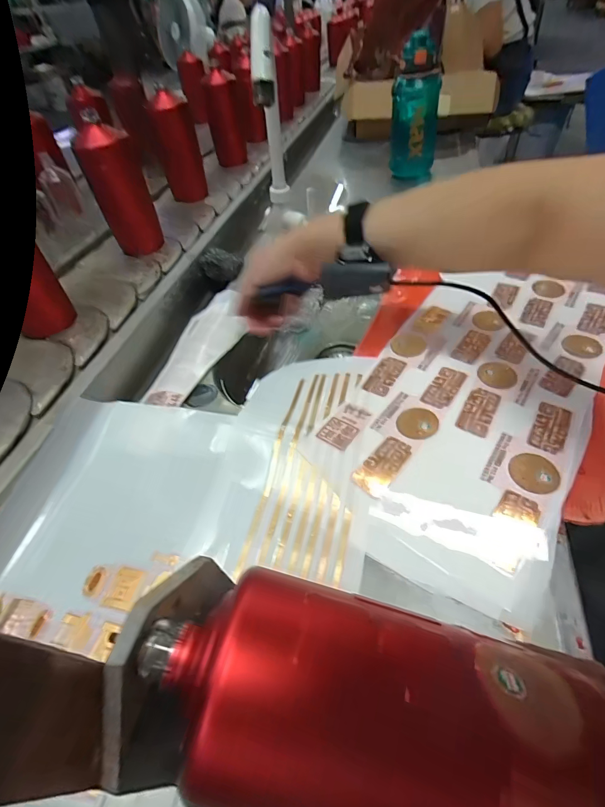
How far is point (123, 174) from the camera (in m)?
0.562
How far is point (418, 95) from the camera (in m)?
0.731
